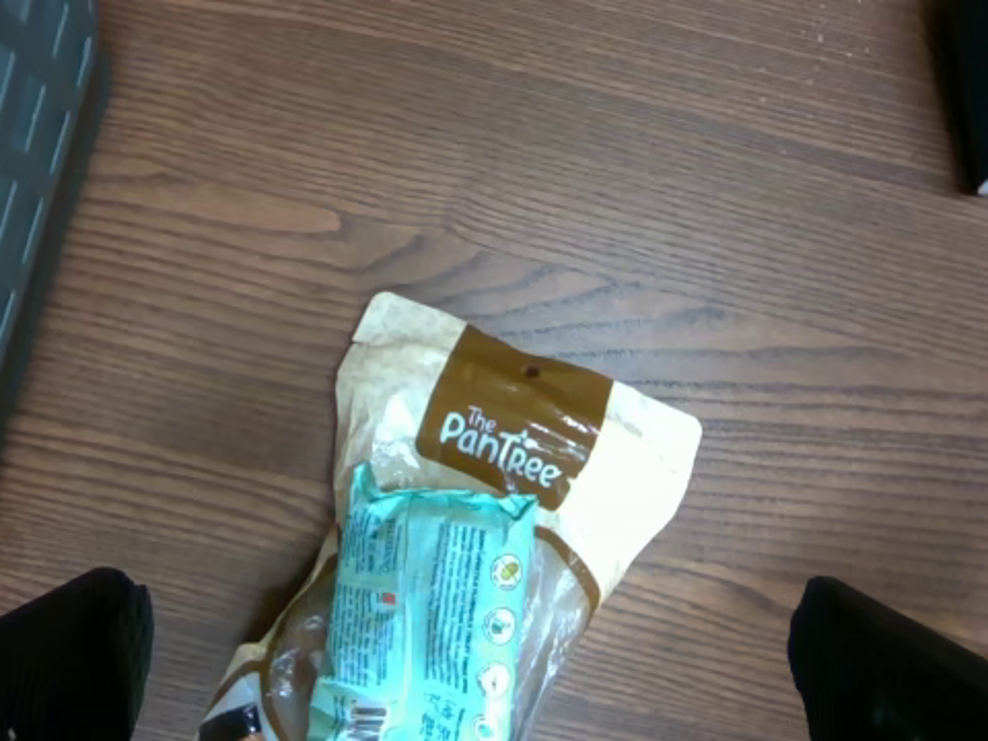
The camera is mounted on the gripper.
what's the side-to-side gap from the fingers to the teal packet at <418, 672>
[centimeters] 1.5 cm left, roughly.
With 41 cm more along my pointing direction, would I still be short of the brown snack bag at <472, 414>? no
Give the horizontal offset in the image from the fingertips to the brown snack bag. [centimeters] 0.5 cm right, roughly.
In the wrist camera's image, what's the vertical gap between the teal packet at <418, 672> and the gripper's pointing direction in centimeters? Looks like 13.4 cm down.
Along the gripper's axis, how far is the teal packet at <418, 672> ahead of the jaws in centimeters? Close to 10.1 cm.
